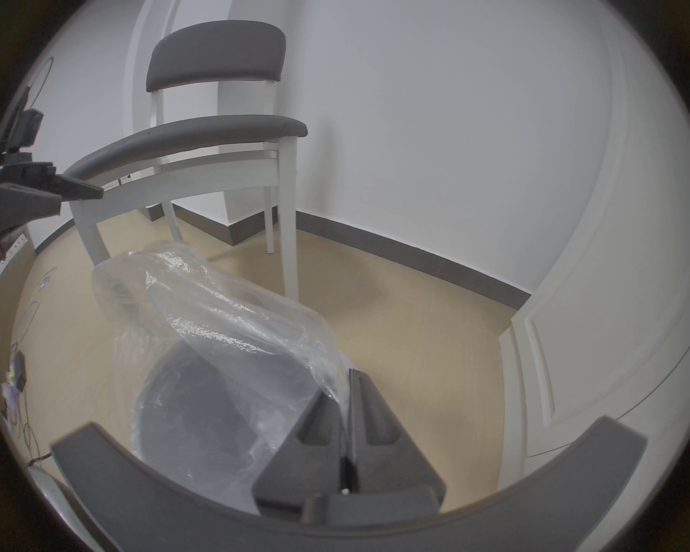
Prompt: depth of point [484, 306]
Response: 61.3 cm

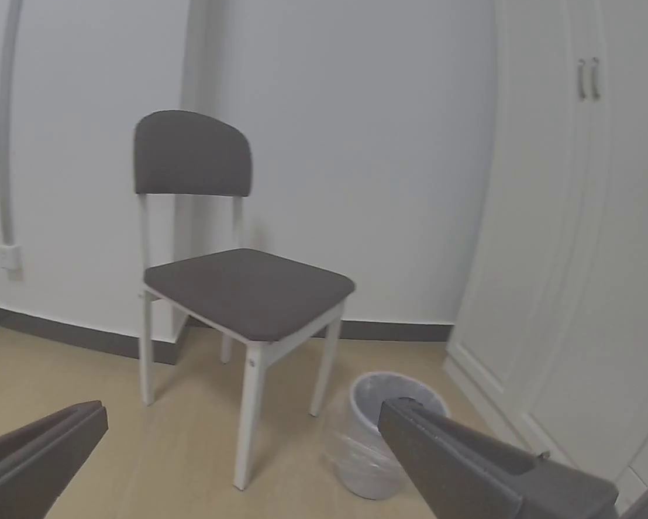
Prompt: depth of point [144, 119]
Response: 53.4 cm

